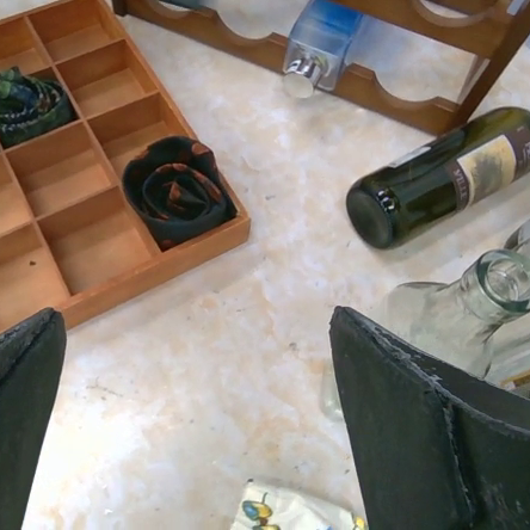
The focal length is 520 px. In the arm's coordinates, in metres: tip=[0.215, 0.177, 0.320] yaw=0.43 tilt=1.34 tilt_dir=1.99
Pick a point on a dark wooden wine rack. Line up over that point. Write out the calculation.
Dark wooden wine rack: pixel (487, 34)
Going straight down, the gripper lands at: (188, 441)
Offset right in the image ≈ 0.254 m
Offset up in the image ≈ 0.319 m
Image right, in the arm's axes = (cos(yaw), sin(yaw)) = (cos(0.43), sin(0.43)) = (0.909, 0.417)
Image up, in the arm's axes = (-sin(yaw), cos(yaw)) = (-0.417, 0.909)
Move = offset right * image right + offset up * image up = 0.254 * (0.909, 0.417) + 0.319 * (-0.417, 0.909) = (0.098, 0.396) m
Goal = tip + move = (0.215, 0.177) + (0.098, 0.396) = (0.313, 0.573) m
Length of the move = sqrt(0.098^2 + 0.396^2) = 0.408 m
Lined up before moving (within 0.02 m)? 0.408 >= 0.02, so no
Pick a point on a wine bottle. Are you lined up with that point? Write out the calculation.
Wine bottle: pixel (487, 153)
Going straight down, the gripper lands at: (188, 441)
Offset right in the image ≈ 0.270 m
Offset up in the image ≈ 0.240 m
Image right, in the arm's axes = (cos(yaw), sin(yaw)) = (cos(0.43), sin(0.43)) = (0.909, 0.417)
Image up, in the arm's axes = (-sin(yaw), cos(yaw)) = (-0.417, 0.909)
Move = offset right * image right + offset up * image up = 0.270 * (0.909, 0.417) + 0.240 * (-0.417, 0.909) = (0.145, 0.331) m
Goal = tip + move = (0.215, 0.177) + (0.145, 0.331) = (0.360, 0.508) m
Length of the move = sqrt(0.145^2 + 0.331^2) = 0.361 m
Lined up (within 0.02 m)? 0.361 >= 0.02, so no
